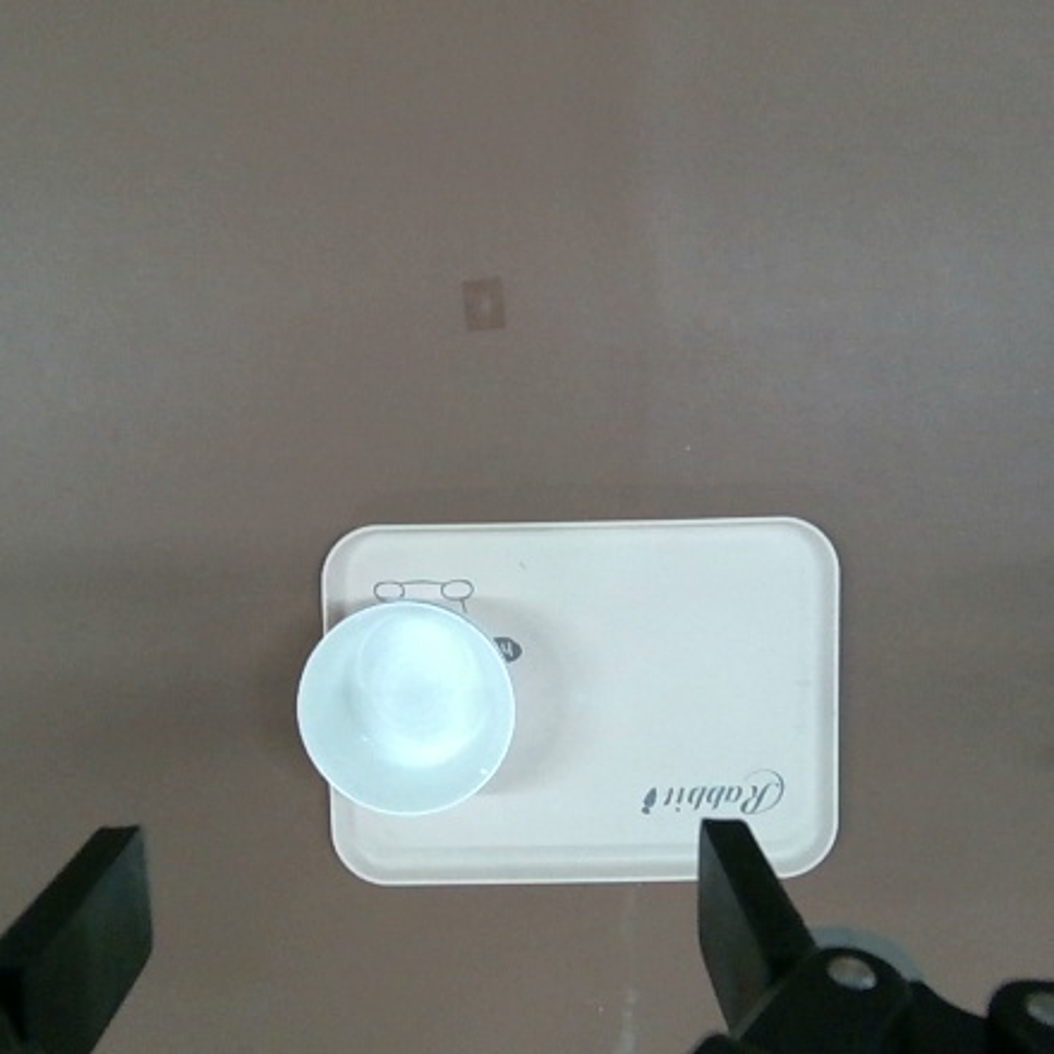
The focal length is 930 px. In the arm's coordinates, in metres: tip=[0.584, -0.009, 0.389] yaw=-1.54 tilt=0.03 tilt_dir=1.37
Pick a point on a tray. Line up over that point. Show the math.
Tray: pixel (667, 645)
Where the gripper would land: (491, 540)
Offset right in the picture ≈ 0.105 m
Offset up in the picture ≈ -0.065 m
Picture right, in the arm's axes = (cos(yaw), sin(yaw)) = (cos(-1.54), sin(-1.54)) = (0.031, -1.000)
Picture up, in the arm's axes = (-sin(yaw), cos(yaw)) = (1.000, 0.031)
Move = offset right * picture right + offset up * picture up = 0.105 * (0.031, -1.000) + (-0.065) * (1.000, 0.031) = (-0.062, -0.107) m
New position = tip + move = (0.584, -0.009) + (-0.062, -0.107) = (0.522, -0.116) m
Length of the move = sqrt((-0.062)^2 + (-0.107)^2) = 0.124 m
Lined up to begin with (within 0.02 m)? 0.124 >= 0.02, so no
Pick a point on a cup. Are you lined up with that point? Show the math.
Cup: pixel (408, 700)
Where the gripper would land: (491, 540)
Offset right in the picture ≈ -0.050 m
Offset up in the picture ≈ -0.092 m
Picture right, in the arm's axes = (cos(yaw), sin(yaw)) = (cos(-1.54), sin(-1.54)) = (0.031, -1.000)
Picture up, in the arm's axes = (-sin(yaw), cos(yaw)) = (1.000, 0.031)
Move = offset right * picture right + offset up * picture up = -0.050 * (0.031, -1.000) + (-0.092) * (1.000, 0.031) = (-0.094, 0.047) m
New position = tip + move = (0.584, -0.009) + (-0.094, 0.047) = (0.490, 0.038) m
Length of the move = sqrt((-0.094)^2 + 0.047^2) = 0.105 m
Lined up (within 0.02 m)? 0.105 >= 0.02, so no
